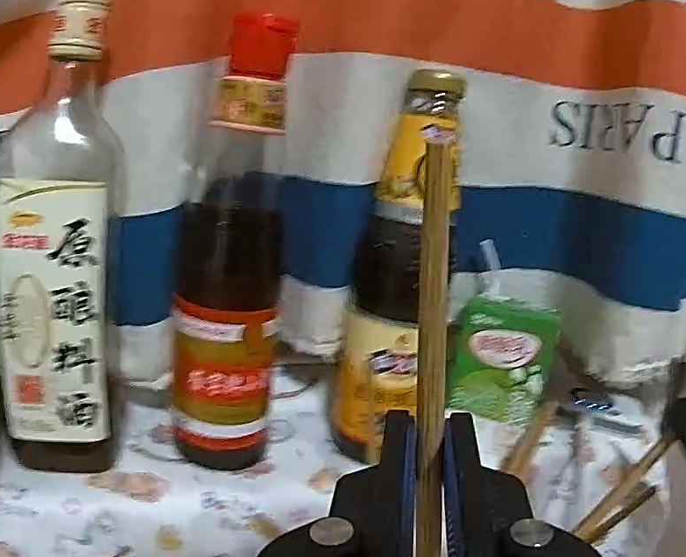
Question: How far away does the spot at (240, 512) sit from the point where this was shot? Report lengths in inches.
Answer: 11.1 in.

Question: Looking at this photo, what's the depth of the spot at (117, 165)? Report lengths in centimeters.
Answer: 25.8 cm.

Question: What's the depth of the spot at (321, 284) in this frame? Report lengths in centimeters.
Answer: 33.3 cm.

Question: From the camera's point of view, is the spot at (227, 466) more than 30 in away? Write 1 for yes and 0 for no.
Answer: 0

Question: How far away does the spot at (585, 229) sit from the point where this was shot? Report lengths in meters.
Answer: 0.358 m.

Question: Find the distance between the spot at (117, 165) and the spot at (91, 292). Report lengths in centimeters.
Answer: 6.5 cm.

